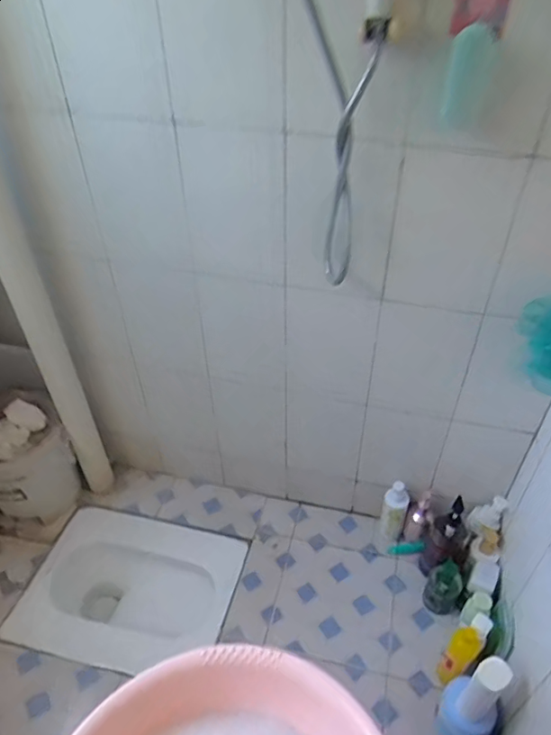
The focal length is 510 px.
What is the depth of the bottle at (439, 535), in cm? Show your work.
Edge pixels: (458, 495), (434, 568)
Actual size ~ 19.1 cm
Size in pixels = sqrt((458 - 434)**2 + (568 - 495)**2) = 77 px
Depth = focal length * actual size / size in pixels = 510 * 19.1 / 77 = 126.5 cm
